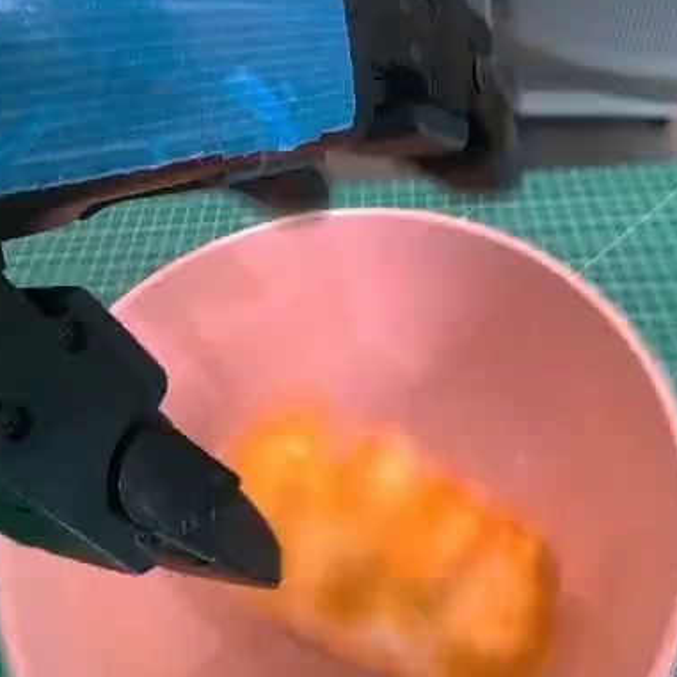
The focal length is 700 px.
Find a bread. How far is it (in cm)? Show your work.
Position in the image: (397, 569)
Endpoints: (238, 470), (549, 644)
Apparent size = √((549 − 238)² + (644 − 470)²) = 356 px
Physical size ≈ 11.1 cm
Distance from the camera = focal length × physical size / apparent size = 700 × 11.1 / 356 = 21.8 cm
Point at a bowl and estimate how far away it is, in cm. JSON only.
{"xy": [610, 391], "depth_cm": 22.1}
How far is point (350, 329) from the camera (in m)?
0.302
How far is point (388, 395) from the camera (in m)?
0.306
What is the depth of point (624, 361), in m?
0.216
